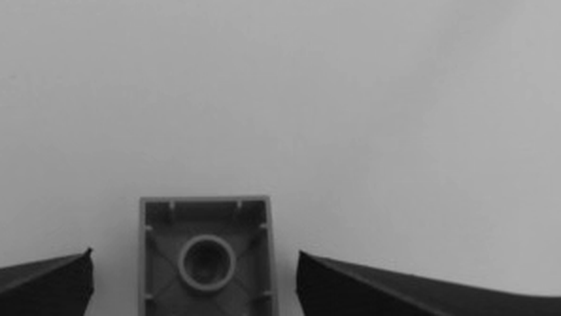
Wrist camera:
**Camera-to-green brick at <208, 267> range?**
About 10.5 cm.

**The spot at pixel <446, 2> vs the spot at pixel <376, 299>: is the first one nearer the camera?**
No.

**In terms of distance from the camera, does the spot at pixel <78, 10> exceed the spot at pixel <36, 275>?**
Yes.

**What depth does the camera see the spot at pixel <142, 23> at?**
About 14.4 cm.

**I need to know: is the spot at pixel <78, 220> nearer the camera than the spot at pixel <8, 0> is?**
Yes.

